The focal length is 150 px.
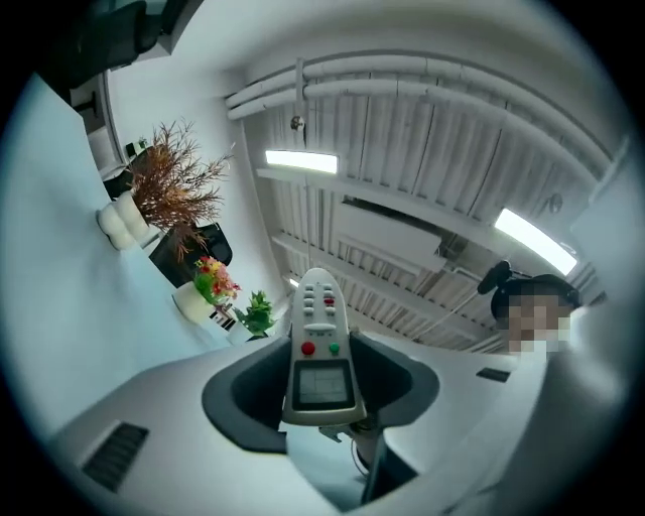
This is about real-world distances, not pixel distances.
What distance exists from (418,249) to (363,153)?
5.335 feet

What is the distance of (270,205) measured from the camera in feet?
12.071

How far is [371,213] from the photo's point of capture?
7.149 ft

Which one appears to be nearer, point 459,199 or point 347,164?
point 459,199

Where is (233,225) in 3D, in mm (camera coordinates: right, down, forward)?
(-1962, -677, 3065)

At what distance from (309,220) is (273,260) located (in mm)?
1985

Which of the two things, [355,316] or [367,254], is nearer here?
[367,254]

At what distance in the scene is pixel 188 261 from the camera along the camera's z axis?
0.748 m

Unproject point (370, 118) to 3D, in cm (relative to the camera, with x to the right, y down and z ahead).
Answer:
(64.3, -184.4, 158.7)

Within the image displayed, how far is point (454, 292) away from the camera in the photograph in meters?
2.325

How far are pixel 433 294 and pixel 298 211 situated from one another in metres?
3.435

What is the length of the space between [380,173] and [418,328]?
3832mm

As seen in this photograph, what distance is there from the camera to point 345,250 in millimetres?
3369

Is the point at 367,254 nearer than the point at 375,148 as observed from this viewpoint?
No

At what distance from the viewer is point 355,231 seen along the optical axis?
2.545 meters

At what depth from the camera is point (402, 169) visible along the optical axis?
180.1cm

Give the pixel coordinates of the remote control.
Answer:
(320,347)

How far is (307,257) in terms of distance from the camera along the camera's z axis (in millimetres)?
3834
